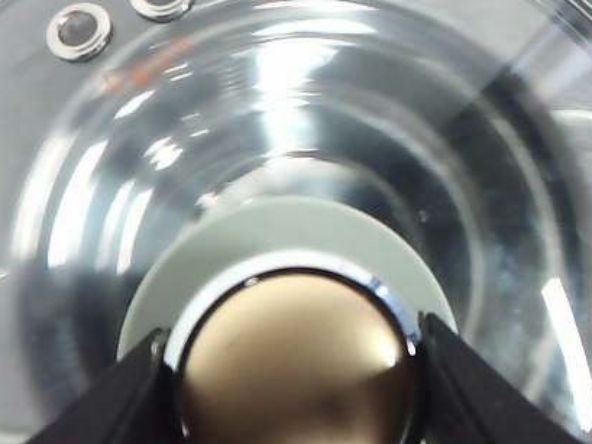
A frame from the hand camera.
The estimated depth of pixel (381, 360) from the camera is 11 centimeters.
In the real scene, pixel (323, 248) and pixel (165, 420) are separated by 4 centimeters, point to point.
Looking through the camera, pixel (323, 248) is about 13 centimeters away.
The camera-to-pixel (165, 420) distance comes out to 11 centimeters.
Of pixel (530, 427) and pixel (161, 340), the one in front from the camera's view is pixel (530, 427).
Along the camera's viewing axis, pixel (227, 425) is 11 centimeters out.
